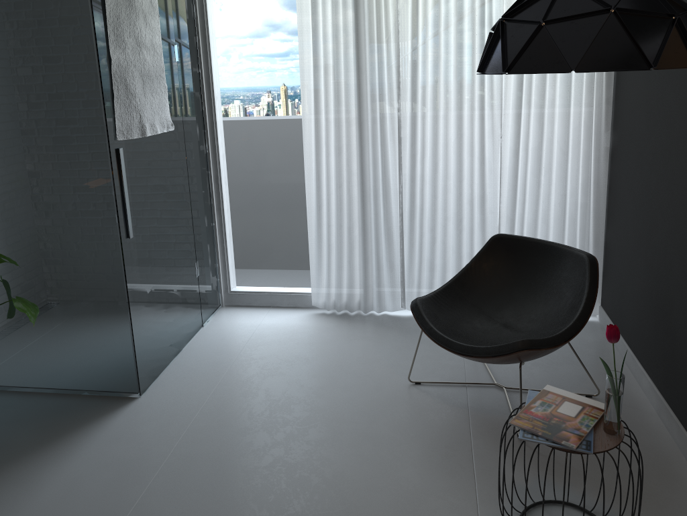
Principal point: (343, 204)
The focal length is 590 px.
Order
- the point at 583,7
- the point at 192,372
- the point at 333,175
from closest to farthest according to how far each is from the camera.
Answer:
the point at 583,7 → the point at 192,372 → the point at 333,175

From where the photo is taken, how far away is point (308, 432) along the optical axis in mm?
2688

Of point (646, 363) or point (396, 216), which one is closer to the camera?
point (646, 363)

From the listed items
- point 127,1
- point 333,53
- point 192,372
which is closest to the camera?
point 127,1

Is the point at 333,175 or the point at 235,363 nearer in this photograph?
the point at 235,363

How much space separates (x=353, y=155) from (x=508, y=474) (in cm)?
205

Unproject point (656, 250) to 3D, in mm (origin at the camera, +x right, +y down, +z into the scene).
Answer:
(1457, 210, 2759)

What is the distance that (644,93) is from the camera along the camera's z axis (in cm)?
292

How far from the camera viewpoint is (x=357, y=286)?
156 inches

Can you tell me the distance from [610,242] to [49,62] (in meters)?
3.14

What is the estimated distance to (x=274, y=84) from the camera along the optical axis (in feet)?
12.6

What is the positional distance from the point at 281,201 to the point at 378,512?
7.30 ft

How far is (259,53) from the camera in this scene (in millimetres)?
3802

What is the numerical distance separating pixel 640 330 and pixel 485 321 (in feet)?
2.52

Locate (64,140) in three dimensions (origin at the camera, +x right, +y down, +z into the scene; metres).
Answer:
(-1.31, -0.30, 2.78)

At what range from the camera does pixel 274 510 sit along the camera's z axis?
2.22 meters

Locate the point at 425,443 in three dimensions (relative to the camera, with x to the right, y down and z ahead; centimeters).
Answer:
(35, 104, 258)

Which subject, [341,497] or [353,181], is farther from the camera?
[353,181]

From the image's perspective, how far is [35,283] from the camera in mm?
2980

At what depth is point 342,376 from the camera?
3163 millimetres

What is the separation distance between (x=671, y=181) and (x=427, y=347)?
1.59m

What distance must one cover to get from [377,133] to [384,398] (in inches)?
63.0

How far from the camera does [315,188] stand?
3836 mm
